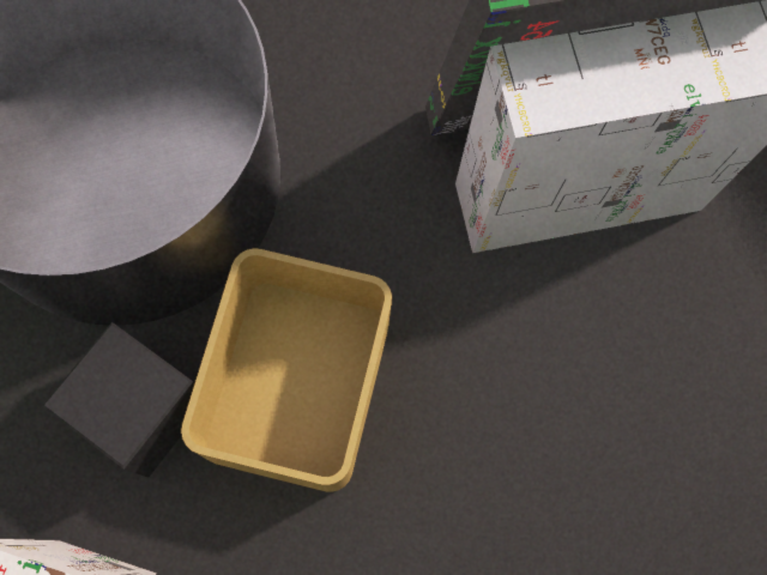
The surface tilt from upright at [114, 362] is 90°.
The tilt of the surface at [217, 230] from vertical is 2°.
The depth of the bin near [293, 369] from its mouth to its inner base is 3.9 centimetres.
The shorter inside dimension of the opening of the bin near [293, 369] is 6.1 centimetres.
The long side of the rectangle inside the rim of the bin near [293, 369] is 8.0 centimetres.
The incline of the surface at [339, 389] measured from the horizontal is 0°.
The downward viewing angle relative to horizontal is 73°.
